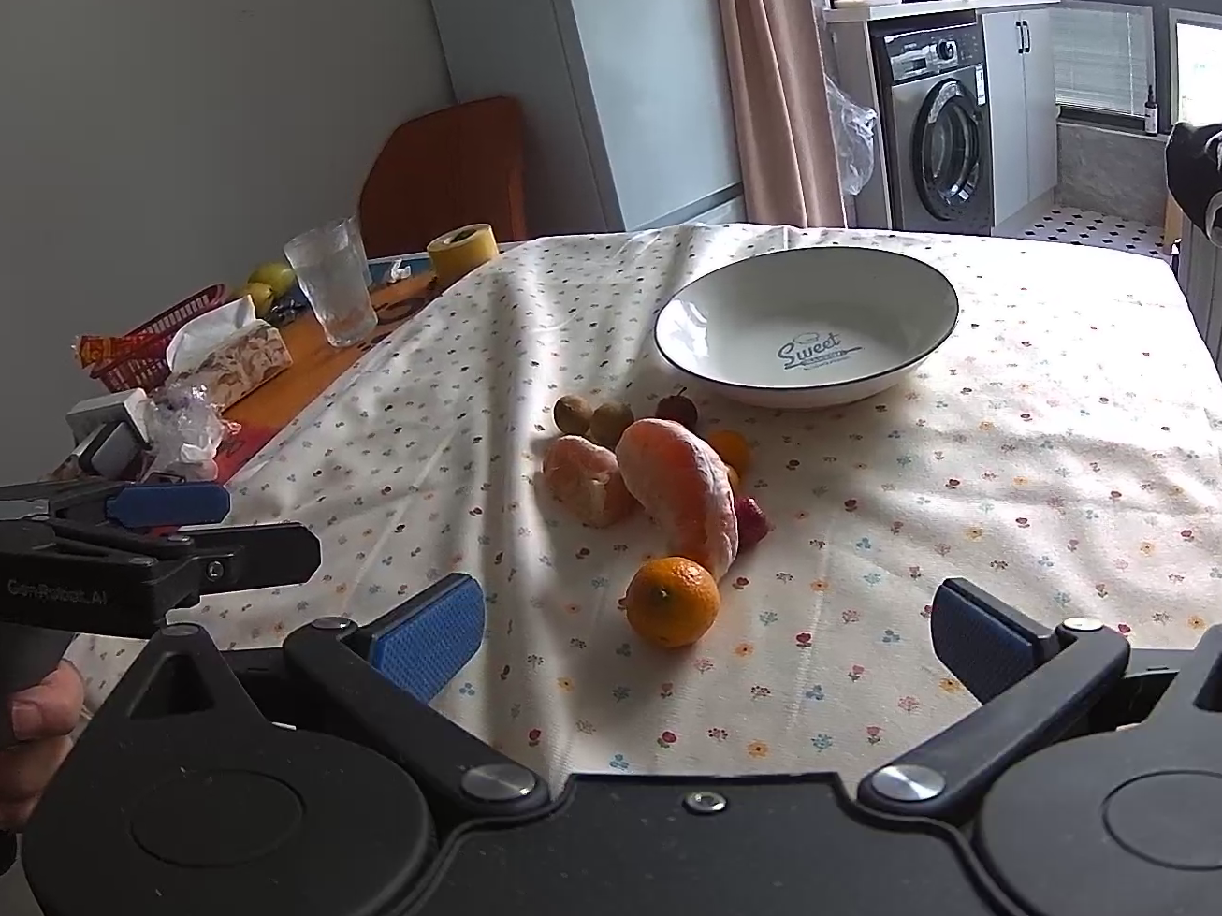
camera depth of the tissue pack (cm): 62.7
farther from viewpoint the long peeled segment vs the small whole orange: long peeled segment
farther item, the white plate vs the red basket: red basket
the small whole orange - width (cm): 3.9
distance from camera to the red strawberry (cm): 33.8
